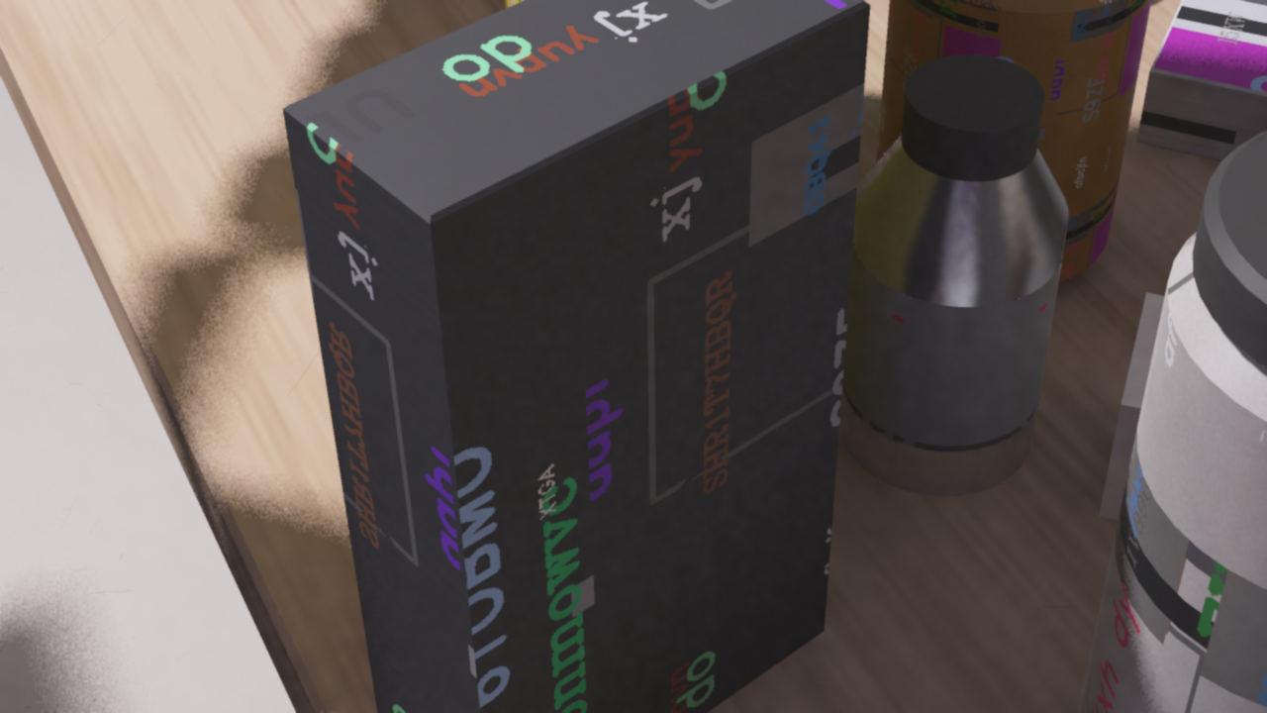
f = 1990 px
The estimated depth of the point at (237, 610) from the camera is 1490mm.
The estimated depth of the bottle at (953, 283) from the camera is 438mm.
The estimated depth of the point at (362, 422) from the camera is 354mm.
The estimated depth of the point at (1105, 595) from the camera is 383mm.
